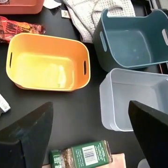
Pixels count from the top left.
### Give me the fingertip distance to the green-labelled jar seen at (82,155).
0.185 m

